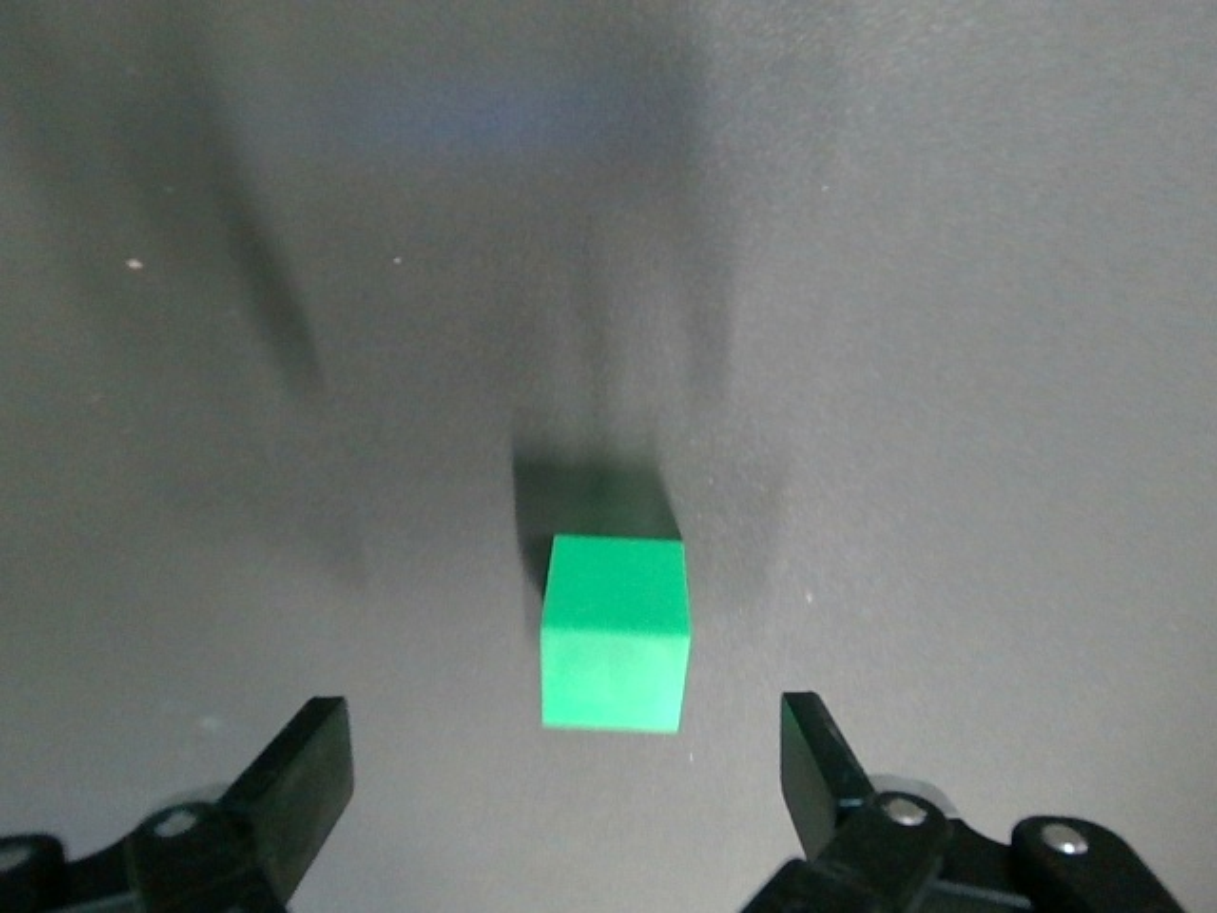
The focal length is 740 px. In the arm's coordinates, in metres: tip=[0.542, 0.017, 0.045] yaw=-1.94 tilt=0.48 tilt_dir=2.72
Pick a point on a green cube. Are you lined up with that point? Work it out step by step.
Green cube: pixel (615, 617)
Spot straight below the gripper: (573, 682)
Error right in the picture ≈ 0.010 m
Error up in the picture ≈ 0.016 m
Picture right, in the arm's axes = (cos(yaw), sin(yaw)) = (cos(-1.94), sin(-1.94)) = (-0.361, -0.933)
Picture up, in the arm's axes = (-sin(yaw), cos(yaw)) = (0.933, -0.361)
Move = error right · picture right + error up · picture up = 0.010 · (-0.361, -0.933) + 0.016 · (0.933, -0.361) = (0.011, -0.015) m
Goal = tip + move = (0.542, 0.017) + (0.011, -0.015) = (0.553, 0.002) m
Length of the move = √(0.011² + (-0.015)²) = 0.019 m
Lined up (within 0.02 m)? 0.019 < 0.02, so yes
